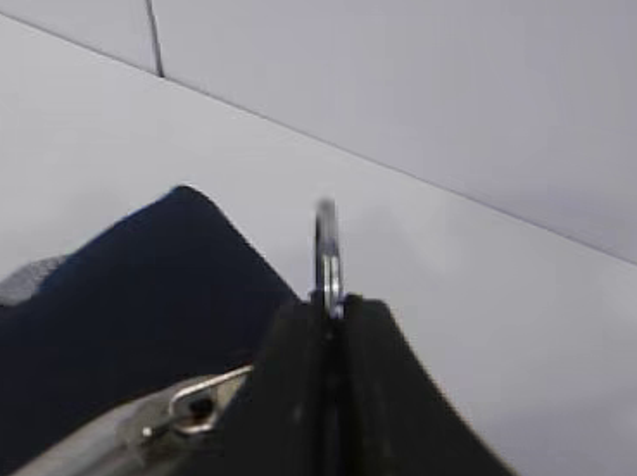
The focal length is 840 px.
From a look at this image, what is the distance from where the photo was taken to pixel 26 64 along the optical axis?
63.6cm

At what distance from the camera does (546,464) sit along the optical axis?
0.39m

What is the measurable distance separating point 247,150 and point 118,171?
0.08 m

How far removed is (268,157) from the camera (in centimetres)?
54.7

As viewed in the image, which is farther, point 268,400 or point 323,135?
point 323,135

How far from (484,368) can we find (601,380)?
5.6 cm

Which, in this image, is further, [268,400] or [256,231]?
[256,231]

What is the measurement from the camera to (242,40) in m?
0.54

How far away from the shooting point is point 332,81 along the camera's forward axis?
51.3cm

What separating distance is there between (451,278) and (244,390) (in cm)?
38.3

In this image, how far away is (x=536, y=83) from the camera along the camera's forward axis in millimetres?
425

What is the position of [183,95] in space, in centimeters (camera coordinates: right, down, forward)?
(-9.6, -10.2, 60.0)

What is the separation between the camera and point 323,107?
0.53 m

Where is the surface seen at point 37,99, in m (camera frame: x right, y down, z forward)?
(-0.200, -0.099, 0.605)

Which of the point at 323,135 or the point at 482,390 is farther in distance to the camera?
the point at 323,135

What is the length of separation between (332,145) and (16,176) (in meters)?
0.20

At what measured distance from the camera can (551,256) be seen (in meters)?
0.47
